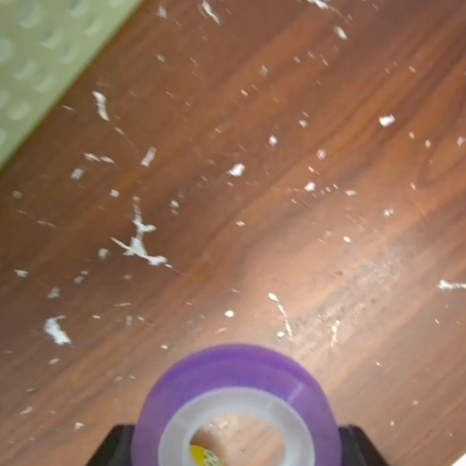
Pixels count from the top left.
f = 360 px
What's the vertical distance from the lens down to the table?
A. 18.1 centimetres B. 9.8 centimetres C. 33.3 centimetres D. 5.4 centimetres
A
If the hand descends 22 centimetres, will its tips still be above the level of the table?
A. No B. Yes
A
